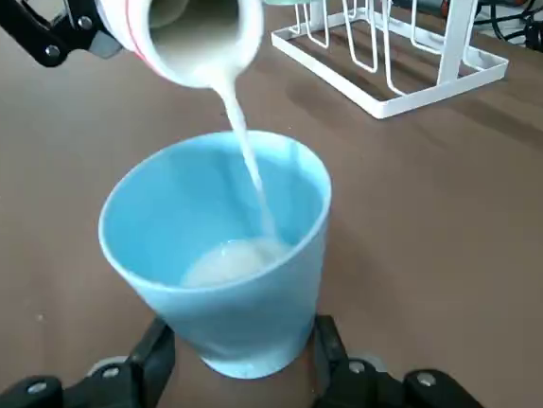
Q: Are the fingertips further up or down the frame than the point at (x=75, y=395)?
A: up
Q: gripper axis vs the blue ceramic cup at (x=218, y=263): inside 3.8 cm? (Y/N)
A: Y
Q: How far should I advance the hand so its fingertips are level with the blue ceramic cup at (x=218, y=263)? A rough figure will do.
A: 2 cm
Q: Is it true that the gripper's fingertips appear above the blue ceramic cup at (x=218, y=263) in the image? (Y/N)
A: N
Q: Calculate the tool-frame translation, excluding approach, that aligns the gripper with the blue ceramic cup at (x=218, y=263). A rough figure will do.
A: 1 cm to the left, then 2 cm up
